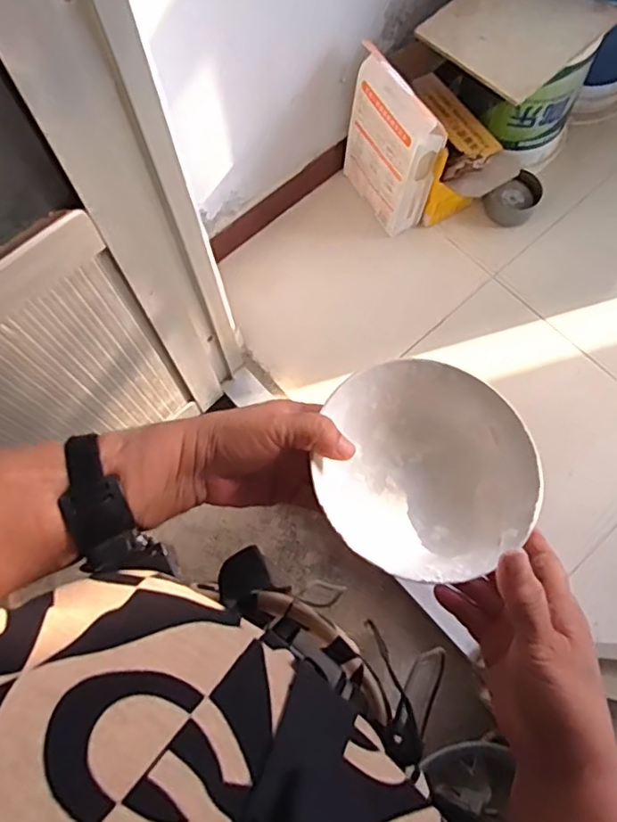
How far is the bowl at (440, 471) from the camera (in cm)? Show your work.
Edge pixels: (311, 474), (543, 474)
True size ≈ 16.2 cm
Size in the image = 543 - 311 = 232 px
Focal length ≈ 580 px
Distance from the camera = focal length · true size / size in the image = 580 · 16.2 / 232 = 40.5 cm
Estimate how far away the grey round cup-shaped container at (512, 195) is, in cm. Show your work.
Edge pixels: (489, 219), (541, 183)
True size ≈ 16.8 cm
Size in the image = √((541 - 489)² + (219 - 183)²) = 63 px
Distance from the camera = focal length · true size / size in the image = 580 · 16.8 / 63 = 154.7 cm
